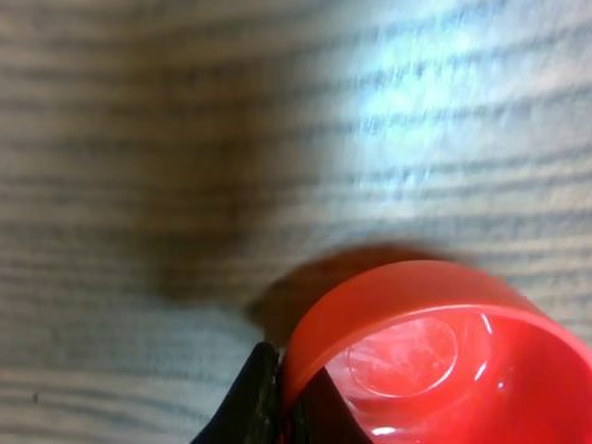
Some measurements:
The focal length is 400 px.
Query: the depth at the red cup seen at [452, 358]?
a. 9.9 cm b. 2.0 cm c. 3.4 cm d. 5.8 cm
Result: a.
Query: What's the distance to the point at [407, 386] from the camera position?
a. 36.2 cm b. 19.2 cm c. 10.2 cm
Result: c.
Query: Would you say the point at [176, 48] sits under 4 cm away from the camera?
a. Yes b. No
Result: b.
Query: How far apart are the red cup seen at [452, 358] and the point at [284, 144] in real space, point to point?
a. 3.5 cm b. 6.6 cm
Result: b.
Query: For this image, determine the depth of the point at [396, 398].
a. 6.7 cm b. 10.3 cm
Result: b.
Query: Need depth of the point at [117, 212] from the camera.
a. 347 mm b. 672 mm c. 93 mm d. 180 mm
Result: c.
